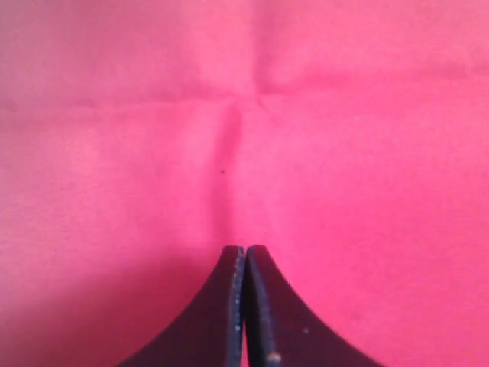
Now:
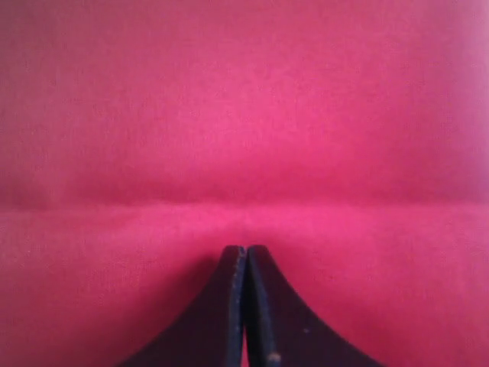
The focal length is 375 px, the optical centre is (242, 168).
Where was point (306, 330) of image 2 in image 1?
on the gripper
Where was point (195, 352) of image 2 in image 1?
on the gripper
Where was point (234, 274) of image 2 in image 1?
on the gripper
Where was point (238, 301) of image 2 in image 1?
on the gripper
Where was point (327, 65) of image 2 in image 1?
out of view
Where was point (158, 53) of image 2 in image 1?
out of view
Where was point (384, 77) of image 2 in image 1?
out of view
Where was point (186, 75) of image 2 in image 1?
out of view
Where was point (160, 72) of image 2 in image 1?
out of view
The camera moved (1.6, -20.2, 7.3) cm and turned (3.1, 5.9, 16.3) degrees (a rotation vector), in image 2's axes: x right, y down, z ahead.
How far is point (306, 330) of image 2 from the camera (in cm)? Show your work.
Same point in image 1: it moves with the camera, so can't triangulate
Depth ≈ 7.2 cm
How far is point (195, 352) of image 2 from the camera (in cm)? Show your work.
Same point in image 1: it moves with the camera, so can't triangulate
Depth ≈ 6.4 cm
